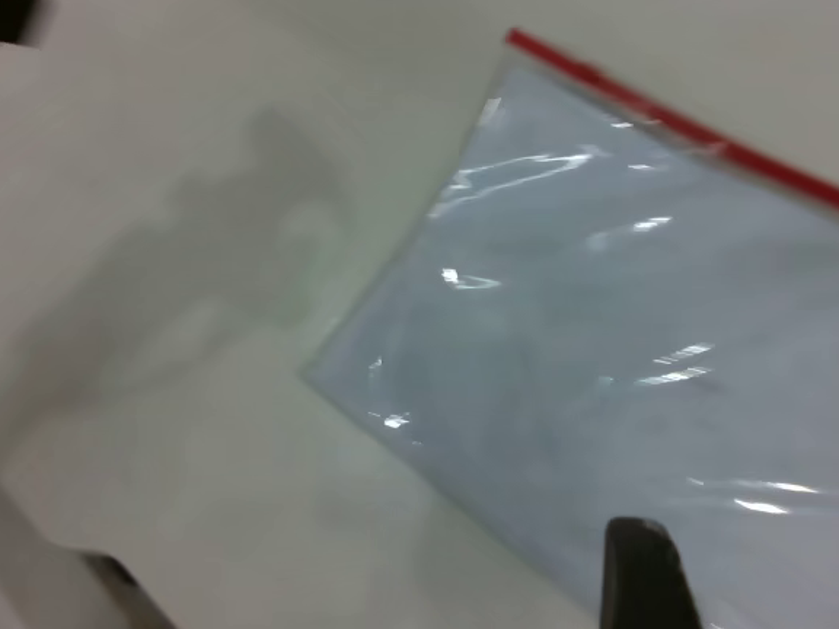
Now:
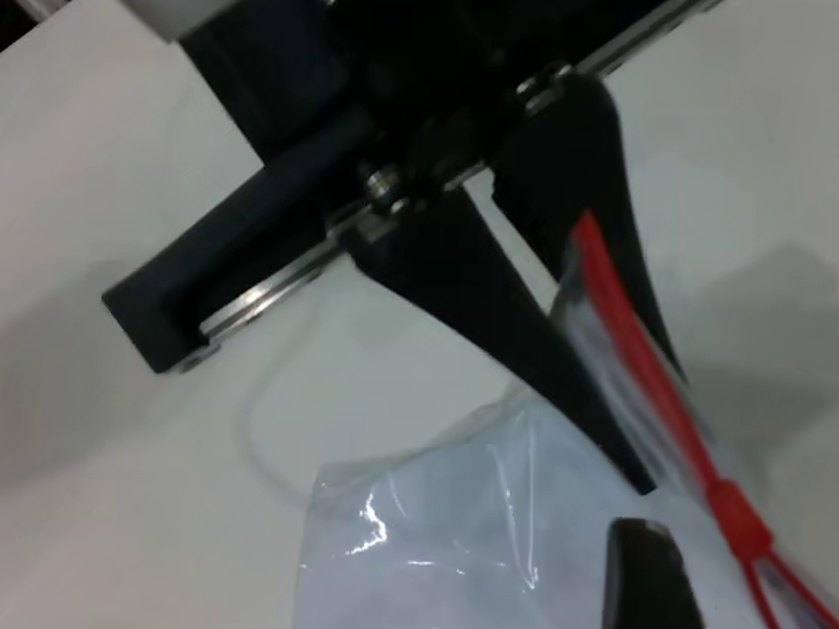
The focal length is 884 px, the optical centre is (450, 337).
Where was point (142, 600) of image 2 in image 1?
[286, 435]
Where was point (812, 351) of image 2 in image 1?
[638, 136]
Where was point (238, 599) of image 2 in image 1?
[355, 401]
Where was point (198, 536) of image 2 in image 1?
[306, 384]
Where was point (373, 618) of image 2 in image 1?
[451, 368]
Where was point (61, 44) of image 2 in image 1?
out of view
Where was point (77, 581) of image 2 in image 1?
[229, 448]
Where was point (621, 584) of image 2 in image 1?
on the gripper
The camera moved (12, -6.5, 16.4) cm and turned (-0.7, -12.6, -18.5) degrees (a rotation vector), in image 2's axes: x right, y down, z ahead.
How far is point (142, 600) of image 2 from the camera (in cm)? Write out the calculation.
Same point in image 1: (286, 435)
Lens distortion: small
Without the rotation = (286, 435) rotated by (0.7, 12.6, 18.5) degrees = (459, 397)
Disparity in x = 459 - 142 = 317 px
Pixels from centre = 459 - 450 = 9 px
Depth = (focal length × move right - pixels from centre × move ahead) / disparity = (884 × 12 - 9 × 16.4) / 317 = (10608 - 147.6) / 317 = 10460.4 / 317 = 33.0 cm
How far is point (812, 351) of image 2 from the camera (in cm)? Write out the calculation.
Same point in image 1: (638, 136)
Lens distortion: small
Without the rotation = (638, 136) rotated by (0.7, 12.6, 18.5) degrees = (915, 217)
Disparity in y = 217 - 351 = -134 px
Pixels from centre = 217 - 337 = -120 px
Depth = (focal length × move down - pixels from centre × move ahead) / disparity = (884 × (-6.5) - (-120) × 16.4) / (-134) = (-5746 - (-1968)) / (-134) = -3778 / (-134) = 28.2 cm
